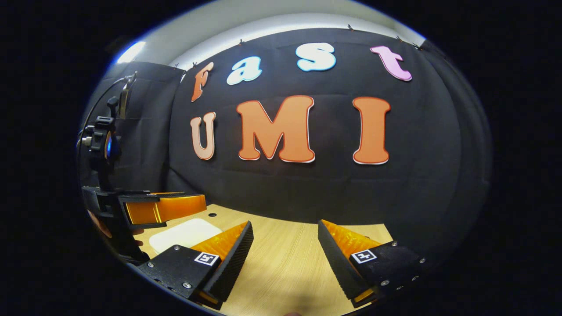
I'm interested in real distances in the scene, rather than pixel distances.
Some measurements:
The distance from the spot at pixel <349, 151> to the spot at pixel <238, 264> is 53.9 centimeters.
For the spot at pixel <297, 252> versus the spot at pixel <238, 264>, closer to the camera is the spot at pixel <238, 264>.
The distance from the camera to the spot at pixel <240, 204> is 76.5 centimeters.
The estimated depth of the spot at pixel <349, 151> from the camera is 51.0 centimeters.
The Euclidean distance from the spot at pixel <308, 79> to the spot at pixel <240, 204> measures 81.6 centimeters.
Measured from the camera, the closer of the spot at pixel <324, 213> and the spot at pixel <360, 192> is the spot at pixel <360, 192>.
